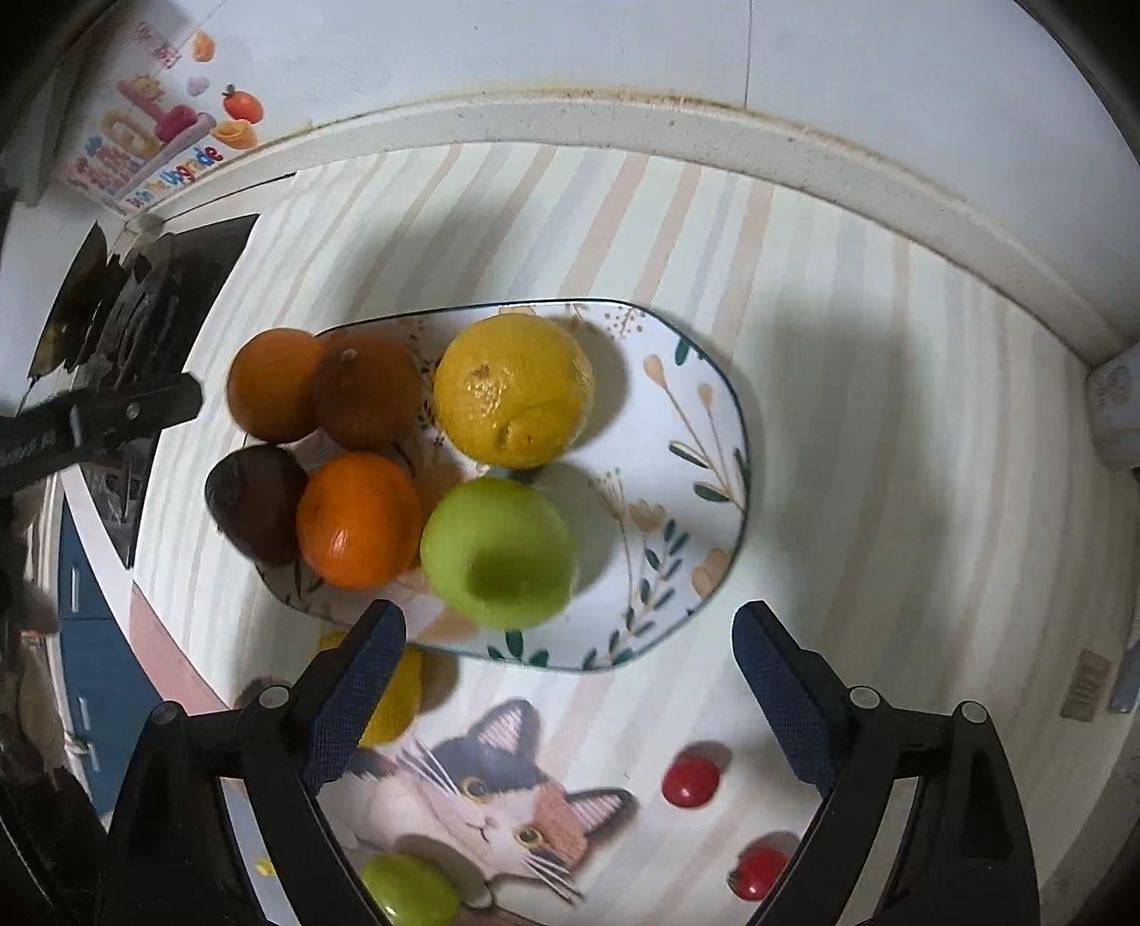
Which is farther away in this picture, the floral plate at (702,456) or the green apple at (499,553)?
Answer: The floral plate is the more distant one.
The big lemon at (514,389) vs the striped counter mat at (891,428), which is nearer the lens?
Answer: The big lemon sits closer.
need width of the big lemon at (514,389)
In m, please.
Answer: 0.058 meters
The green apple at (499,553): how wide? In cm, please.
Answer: Maybe 5.9 centimeters.
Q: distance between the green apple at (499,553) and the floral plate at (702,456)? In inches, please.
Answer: ~3.6 inches
